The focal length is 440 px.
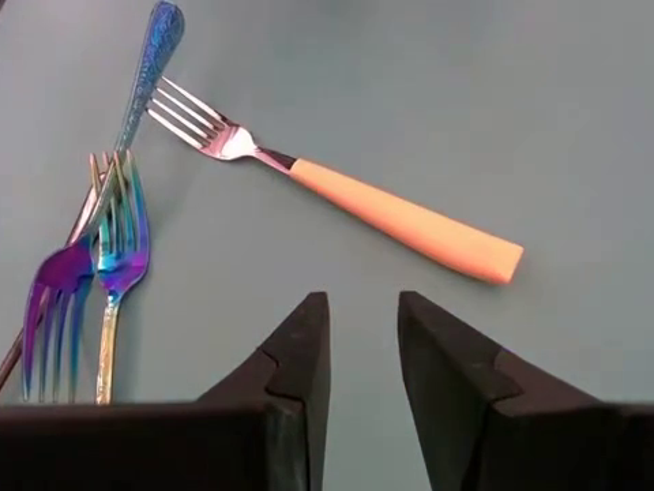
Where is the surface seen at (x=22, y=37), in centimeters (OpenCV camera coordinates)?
(-19.6, -13.4, 27.7)

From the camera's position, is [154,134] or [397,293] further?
[154,134]

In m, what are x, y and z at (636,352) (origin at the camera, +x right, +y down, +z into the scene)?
(0.125, 0.043, 0.179)

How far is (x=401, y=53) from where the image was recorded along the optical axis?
0.821 feet

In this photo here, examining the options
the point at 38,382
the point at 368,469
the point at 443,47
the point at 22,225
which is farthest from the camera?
the point at 443,47

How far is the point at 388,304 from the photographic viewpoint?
194mm

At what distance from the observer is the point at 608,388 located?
0.175 meters

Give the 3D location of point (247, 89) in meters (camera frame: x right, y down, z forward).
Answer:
(-0.045, -0.088, 0.247)

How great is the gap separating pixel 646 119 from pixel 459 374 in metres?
0.223

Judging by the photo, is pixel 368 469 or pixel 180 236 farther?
pixel 180 236

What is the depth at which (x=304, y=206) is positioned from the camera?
21.6 centimetres

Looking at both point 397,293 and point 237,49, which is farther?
point 237,49

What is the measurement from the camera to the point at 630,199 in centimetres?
20.6

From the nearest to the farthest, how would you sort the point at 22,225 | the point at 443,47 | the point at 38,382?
the point at 38,382
the point at 22,225
the point at 443,47

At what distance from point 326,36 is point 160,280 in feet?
0.553

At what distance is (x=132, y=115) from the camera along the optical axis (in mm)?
234

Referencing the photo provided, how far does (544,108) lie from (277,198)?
0.145m

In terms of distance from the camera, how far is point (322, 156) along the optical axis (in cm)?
22.7

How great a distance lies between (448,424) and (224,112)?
0.211m

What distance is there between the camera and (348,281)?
199 mm

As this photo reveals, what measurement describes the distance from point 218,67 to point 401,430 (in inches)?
8.46

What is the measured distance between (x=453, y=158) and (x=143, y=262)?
15.9 centimetres

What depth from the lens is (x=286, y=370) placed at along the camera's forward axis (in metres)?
0.067
